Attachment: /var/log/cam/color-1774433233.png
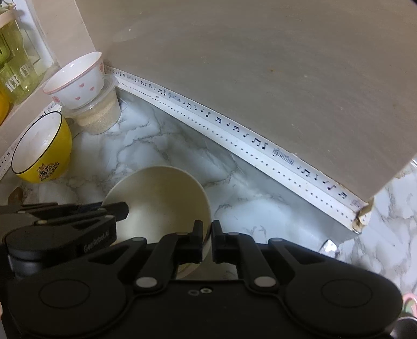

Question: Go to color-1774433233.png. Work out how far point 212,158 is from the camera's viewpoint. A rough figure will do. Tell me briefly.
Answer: Depth: 26 cm.

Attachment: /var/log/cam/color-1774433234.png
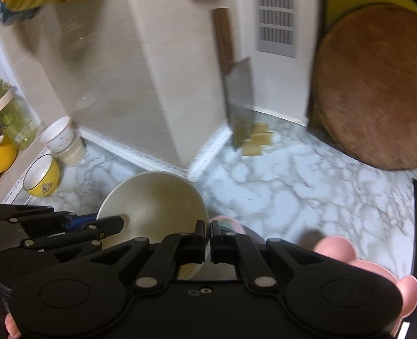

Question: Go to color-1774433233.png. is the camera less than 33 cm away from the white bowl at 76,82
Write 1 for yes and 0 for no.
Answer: 1

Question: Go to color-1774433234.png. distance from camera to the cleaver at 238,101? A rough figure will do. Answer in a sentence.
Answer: I'd say 38 cm.

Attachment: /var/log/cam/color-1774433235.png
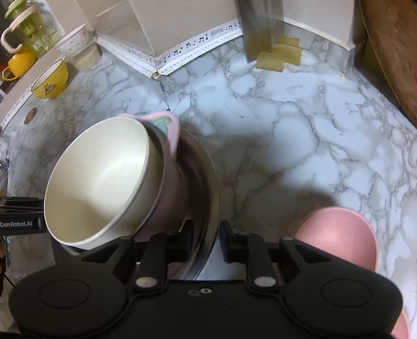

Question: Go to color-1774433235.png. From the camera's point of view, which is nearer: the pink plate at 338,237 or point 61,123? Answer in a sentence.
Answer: Pretty sure it's the pink plate at 338,237.

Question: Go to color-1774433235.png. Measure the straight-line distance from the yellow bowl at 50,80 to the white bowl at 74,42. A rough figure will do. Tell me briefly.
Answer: About 12 cm, straight-line.

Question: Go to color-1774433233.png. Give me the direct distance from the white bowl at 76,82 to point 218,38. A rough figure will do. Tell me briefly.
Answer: Best guess: 21 cm.

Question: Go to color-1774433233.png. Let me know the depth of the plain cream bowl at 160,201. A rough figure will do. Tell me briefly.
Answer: Estimated at 18 cm.

